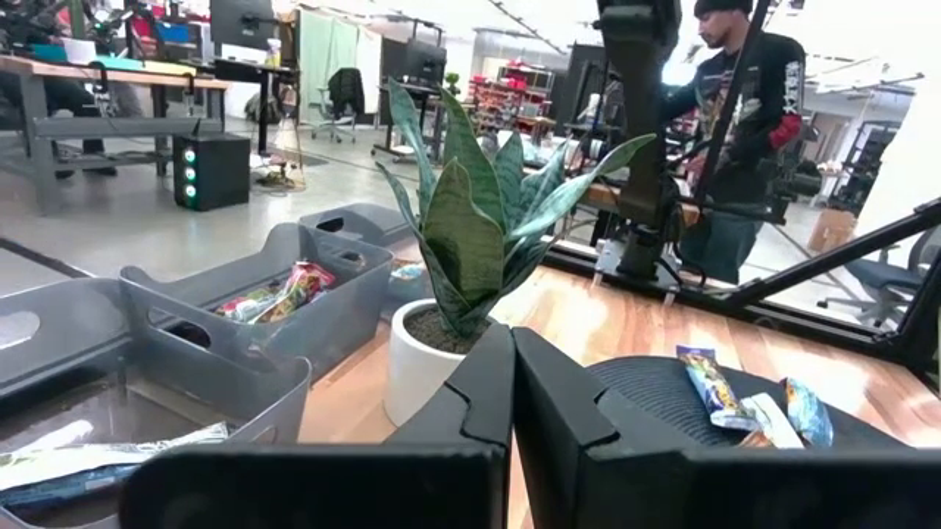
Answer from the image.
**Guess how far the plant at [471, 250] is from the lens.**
318 millimeters

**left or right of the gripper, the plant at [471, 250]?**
left

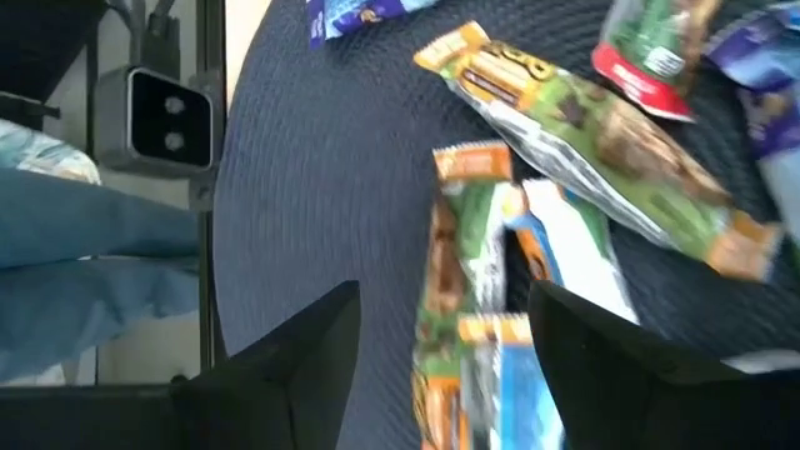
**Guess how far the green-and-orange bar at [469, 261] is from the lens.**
146 millimeters

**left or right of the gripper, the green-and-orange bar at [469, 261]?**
right

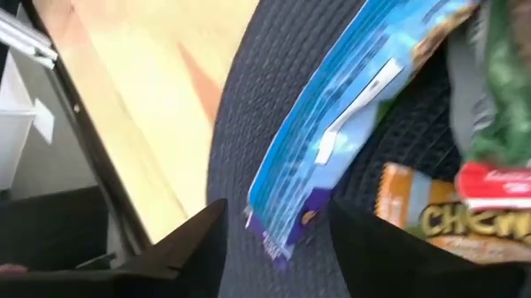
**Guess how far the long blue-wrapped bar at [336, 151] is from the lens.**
111 millimeters

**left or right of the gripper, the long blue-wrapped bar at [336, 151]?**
right

